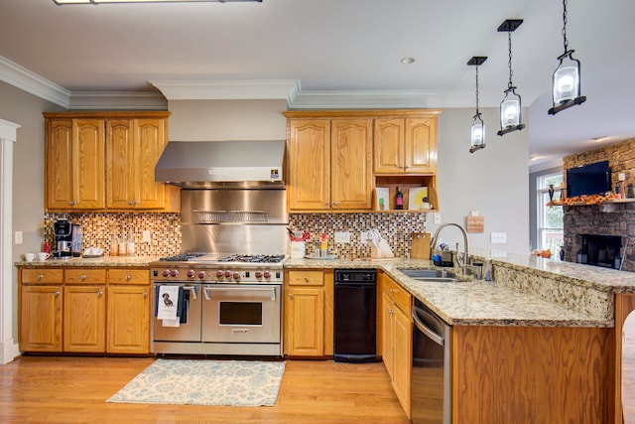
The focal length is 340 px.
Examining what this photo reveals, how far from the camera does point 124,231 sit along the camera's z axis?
3.67 m

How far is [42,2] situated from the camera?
2104 millimetres

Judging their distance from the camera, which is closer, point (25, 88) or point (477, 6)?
point (477, 6)

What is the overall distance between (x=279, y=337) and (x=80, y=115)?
295cm

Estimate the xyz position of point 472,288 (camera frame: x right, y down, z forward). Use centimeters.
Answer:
(94, 46, 203)

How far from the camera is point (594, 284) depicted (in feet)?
4.65

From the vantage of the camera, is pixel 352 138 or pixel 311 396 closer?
pixel 311 396

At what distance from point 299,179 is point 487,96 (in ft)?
7.18

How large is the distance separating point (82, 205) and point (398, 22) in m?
3.36

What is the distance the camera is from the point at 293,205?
338cm

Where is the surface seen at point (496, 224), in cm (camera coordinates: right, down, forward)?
(194, 14, 362)

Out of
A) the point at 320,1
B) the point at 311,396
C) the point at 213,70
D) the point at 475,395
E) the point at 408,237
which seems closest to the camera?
the point at 475,395

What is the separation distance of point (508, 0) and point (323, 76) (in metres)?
1.57

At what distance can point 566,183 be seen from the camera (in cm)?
662

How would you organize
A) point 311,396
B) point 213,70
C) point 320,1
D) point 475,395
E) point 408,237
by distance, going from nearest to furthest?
point 475,395
point 320,1
point 311,396
point 213,70
point 408,237

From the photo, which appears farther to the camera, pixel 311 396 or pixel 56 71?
pixel 56 71

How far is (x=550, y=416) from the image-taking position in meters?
1.40

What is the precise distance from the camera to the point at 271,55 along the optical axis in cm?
277

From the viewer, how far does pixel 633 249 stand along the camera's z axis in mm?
5328

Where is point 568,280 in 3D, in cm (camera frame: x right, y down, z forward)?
(118, 32, 158)

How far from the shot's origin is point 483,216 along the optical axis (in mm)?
3619

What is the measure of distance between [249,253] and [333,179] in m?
1.23

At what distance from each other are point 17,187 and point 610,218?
27.1ft
